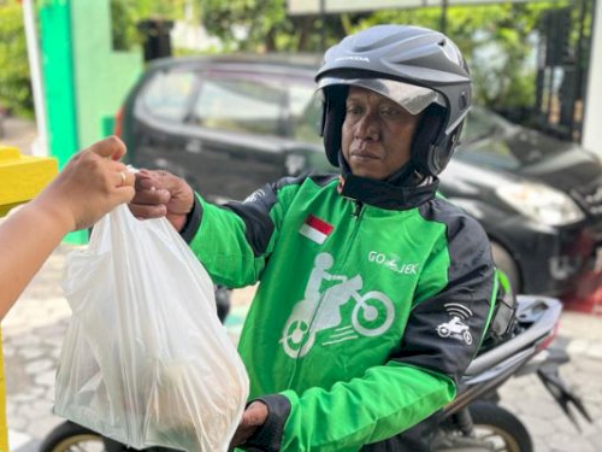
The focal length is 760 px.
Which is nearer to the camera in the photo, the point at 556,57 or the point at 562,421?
the point at 562,421

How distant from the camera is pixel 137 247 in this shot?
1.30 metres

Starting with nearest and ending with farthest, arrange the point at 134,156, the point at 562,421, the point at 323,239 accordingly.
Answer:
the point at 323,239 → the point at 562,421 → the point at 134,156

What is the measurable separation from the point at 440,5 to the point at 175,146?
3035 millimetres

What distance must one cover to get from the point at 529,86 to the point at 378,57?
814 cm

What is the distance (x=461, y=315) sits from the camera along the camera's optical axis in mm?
1511

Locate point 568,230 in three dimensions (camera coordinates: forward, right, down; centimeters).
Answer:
(477, 164, 3)

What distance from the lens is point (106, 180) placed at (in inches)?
39.3

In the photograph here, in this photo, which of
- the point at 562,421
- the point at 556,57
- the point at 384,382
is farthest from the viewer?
the point at 556,57

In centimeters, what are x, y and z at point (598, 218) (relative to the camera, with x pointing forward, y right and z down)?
(502, 191, -5)

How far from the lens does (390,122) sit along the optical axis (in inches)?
64.3

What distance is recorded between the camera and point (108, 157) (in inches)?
40.6

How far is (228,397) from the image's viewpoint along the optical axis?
1312mm

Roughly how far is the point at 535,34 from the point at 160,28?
447cm

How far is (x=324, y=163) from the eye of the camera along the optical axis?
5.08 meters

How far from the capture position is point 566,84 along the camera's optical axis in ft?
22.9

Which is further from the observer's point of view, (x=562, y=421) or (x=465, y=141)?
(x=465, y=141)

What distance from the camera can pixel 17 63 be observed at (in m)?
13.0

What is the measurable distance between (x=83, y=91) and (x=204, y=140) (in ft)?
5.16

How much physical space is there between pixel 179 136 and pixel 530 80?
5.18 m

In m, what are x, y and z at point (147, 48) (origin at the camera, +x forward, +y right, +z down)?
(8.77, -1.79, -2.06)

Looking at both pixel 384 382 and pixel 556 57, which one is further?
pixel 556 57

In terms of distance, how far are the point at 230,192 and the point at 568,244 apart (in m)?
2.29
